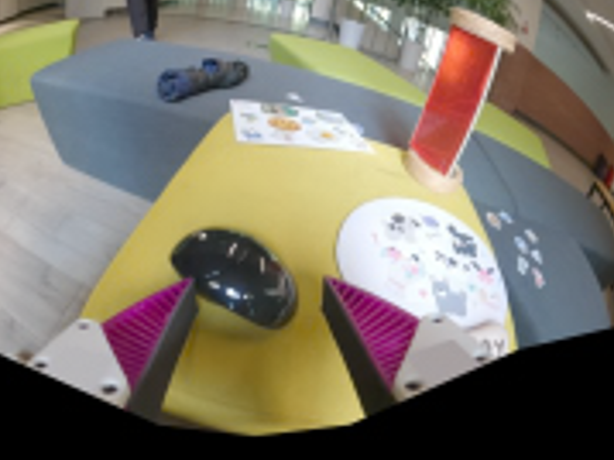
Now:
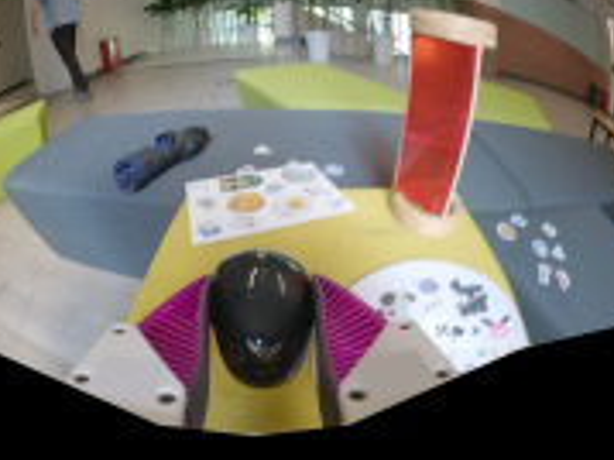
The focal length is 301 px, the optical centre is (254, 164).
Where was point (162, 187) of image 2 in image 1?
[200, 103]
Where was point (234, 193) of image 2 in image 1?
[274, 116]
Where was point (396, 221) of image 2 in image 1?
[406, 171]
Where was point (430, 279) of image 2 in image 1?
[432, 217]
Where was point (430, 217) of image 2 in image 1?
[436, 173]
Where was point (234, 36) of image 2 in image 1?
[270, 5]
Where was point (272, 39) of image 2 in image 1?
[307, 18]
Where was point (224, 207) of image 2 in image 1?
[265, 122]
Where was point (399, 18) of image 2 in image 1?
[433, 33]
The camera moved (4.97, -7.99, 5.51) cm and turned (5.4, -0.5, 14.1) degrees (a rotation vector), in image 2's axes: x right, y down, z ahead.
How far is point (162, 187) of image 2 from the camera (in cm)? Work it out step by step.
Match in image 1: (200, 103)
Lens distortion: small
With the camera's turn undone = (200, 103) rotated by (-5.4, 0.5, -14.1) degrees = (194, 146)
Parallax in y = 146 - 187 = -41 px
Pixels from centre = 146 - 164 = -18 px
Depth = (focal length * move down - pixels from centre * move ahead) / parallax = (301 * (-7.99) - (-18) * 5.51) / (-41) = (-2404.99 - (-99.18)) / (-41) = -2305.81 / (-41) = 56.2 cm
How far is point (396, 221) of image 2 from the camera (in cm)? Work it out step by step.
Match in image 1: (406, 171)
Lens distortion: too large to triangulate
Depth ≈ 34.5 cm
